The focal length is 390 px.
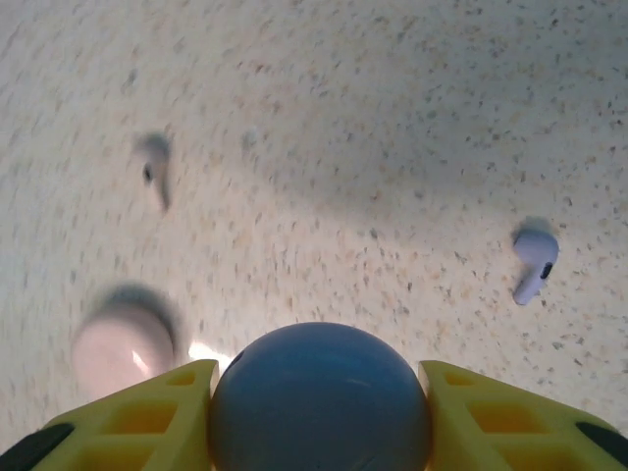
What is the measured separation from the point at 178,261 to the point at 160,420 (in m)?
0.127

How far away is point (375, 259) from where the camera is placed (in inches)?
7.00

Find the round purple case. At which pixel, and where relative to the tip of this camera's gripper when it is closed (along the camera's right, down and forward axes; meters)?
(319,393), offset (-0.001, -0.004, -0.017)

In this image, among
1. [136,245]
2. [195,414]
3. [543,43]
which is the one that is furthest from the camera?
[136,245]

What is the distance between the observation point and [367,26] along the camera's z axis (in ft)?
0.543

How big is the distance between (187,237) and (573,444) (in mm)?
168

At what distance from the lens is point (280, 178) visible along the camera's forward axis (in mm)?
178

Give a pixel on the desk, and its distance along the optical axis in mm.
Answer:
(392, 98), 168 mm

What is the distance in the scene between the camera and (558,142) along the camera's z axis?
0.532 feet

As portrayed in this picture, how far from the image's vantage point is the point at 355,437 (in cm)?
7.6

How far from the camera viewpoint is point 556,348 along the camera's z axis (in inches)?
6.81

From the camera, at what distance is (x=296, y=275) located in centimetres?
18.3

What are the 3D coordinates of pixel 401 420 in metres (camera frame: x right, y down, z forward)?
(0.017, 0.036, 0.077)

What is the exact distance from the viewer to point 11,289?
20.3 centimetres

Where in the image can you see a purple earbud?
(535, 263)

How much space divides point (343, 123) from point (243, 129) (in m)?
0.046

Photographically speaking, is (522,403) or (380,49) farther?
(380,49)

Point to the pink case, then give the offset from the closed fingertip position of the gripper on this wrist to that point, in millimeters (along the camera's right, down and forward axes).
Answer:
(123, 347), offset (-91, 16, 85)

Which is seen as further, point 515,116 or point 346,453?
point 515,116

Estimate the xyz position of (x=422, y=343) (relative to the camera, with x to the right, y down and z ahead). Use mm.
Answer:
(50, 49, 180)

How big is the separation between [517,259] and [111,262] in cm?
19.6
